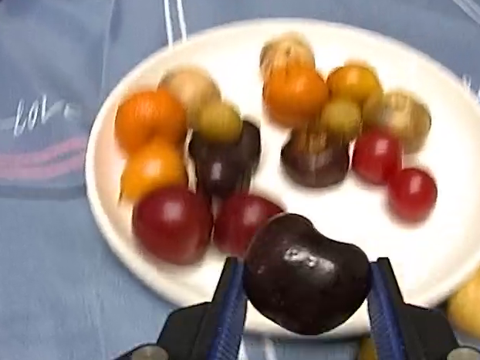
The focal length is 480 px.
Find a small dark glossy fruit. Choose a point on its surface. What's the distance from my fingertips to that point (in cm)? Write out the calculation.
Where the fingertips would meet: pixel (303, 272), depth ≈ 13.1 cm
Small dark glossy fruit: pixel (306, 280), depth ≈ 10.7 cm
Forward = object depth − fingertip depth = 10.7 − 13.1 = -2.4 cm
Right of the fingertips ≈ 0.1 cm
Down from the fingertips ≈ -0.4 cm
Total distance = √(forward² + right² + down²) = √((-2.4)² + 0.1² + (-0.4)²) = 2.4 cm
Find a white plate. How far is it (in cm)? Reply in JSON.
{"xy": [430, 256], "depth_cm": 25.2}
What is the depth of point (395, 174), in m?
0.27
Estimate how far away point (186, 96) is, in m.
0.30
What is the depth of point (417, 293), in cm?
21.8
